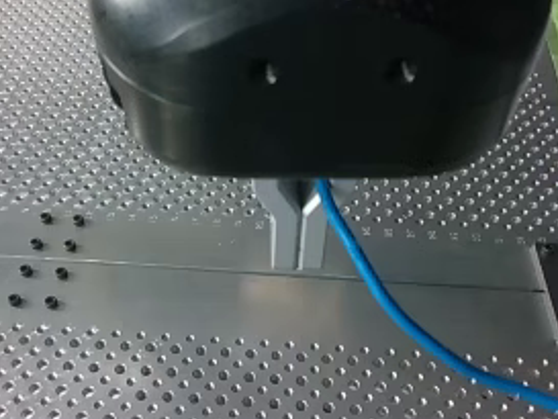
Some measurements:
### Determine whether the point at (88, 401) or the point at (258, 250) is closer to the camera.
the point at (88, 401)

### Let me know the depth of the point at (174, 272).
53.4 cm

### Let me know the depth of the point at (105, 340).
48.6 cm

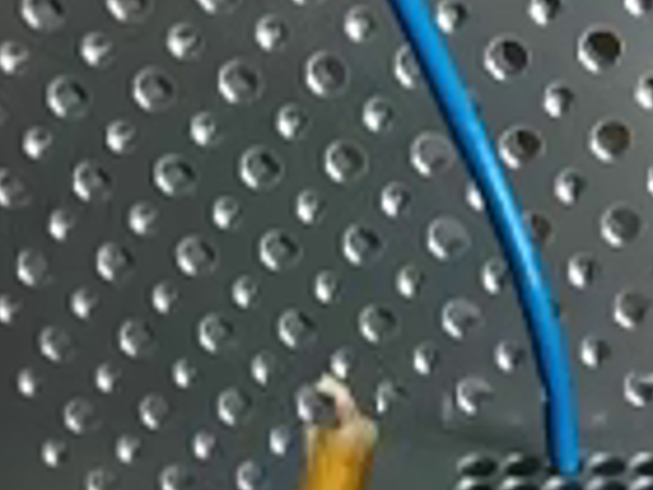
### Let me know the depth of the point at (90, 441).
36.5 cm

### Let me know the depth of the point at (109, 436).
36.3 cm

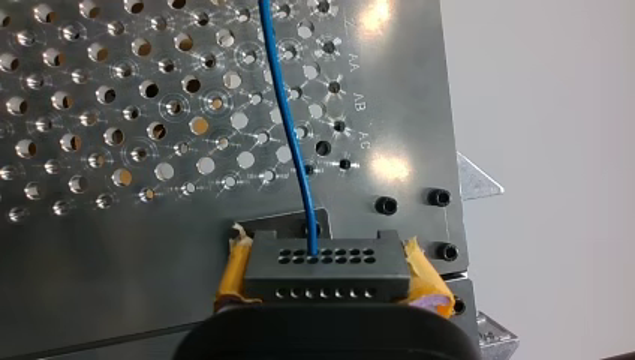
### Let me know the depth of the perforated table @ (113, 113).
21.7 cm

### Let me know the depth of the point at (17, 317).
21.8 cm

